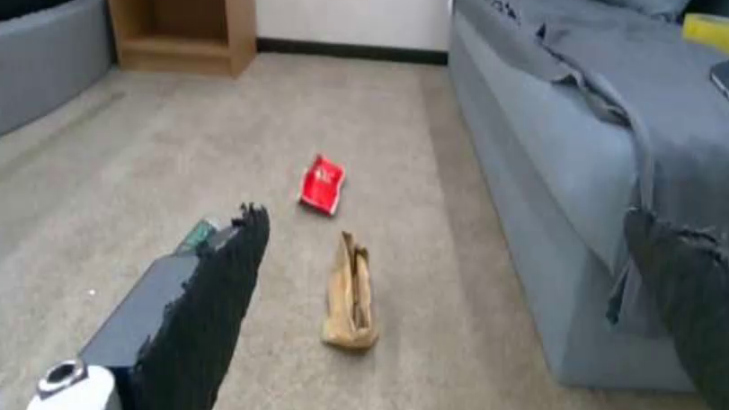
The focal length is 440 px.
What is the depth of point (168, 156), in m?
1.06
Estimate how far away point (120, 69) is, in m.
1.52
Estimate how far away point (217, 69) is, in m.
1.56
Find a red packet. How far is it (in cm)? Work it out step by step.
Position in the image: (324, 177)
Opposite edges: (303, 177), (339, 189)
Span in the image = √((339 - 303)² + (189 - 177)²) = 38 px
Real span ≈ 8.6 cm
Depth = focal length × real span / span in the image = 440 × 8.6 / 38 = 99.6 cm
